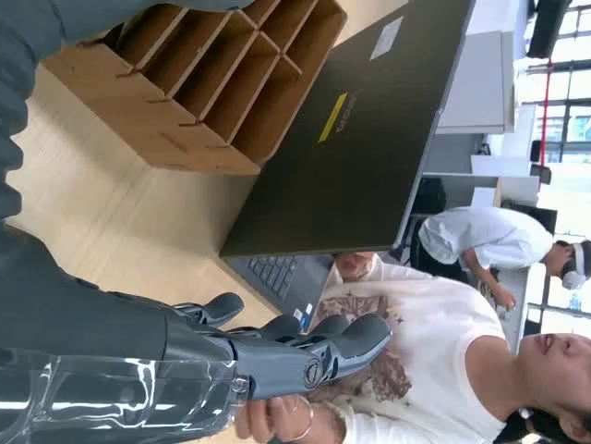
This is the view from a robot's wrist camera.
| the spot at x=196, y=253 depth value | 42 cm. |
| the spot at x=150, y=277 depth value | 38 cm. |
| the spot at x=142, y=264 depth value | 37 cm. |
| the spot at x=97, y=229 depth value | 34 cm. |
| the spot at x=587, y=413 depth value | 58 cm. |
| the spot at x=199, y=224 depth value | 42 cm. |
